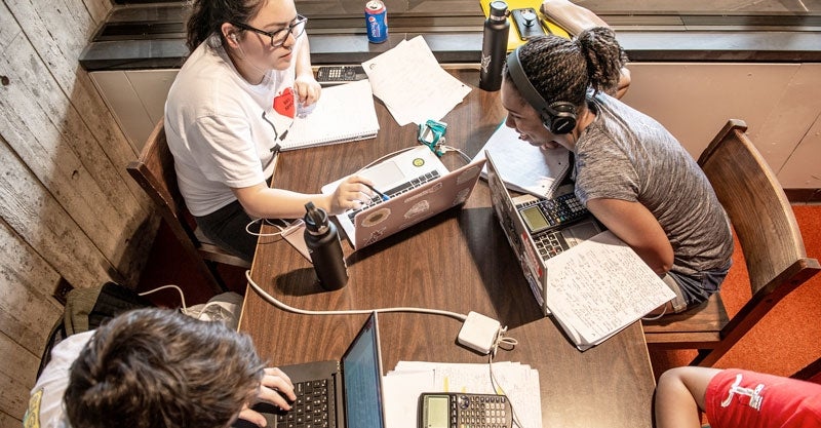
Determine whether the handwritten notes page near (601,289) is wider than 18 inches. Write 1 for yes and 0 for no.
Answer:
0
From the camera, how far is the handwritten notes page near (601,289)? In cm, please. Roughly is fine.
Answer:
roughly 126 centimetres
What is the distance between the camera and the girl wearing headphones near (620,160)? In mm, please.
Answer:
roughly 1275 millimetres
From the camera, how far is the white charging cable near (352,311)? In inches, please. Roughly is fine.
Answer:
roughly 50 inches
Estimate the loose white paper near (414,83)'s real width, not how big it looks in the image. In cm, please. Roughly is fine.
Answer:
roughly 24 centimetres
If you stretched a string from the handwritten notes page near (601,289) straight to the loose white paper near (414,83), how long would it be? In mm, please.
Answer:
roughly 697 millimetres
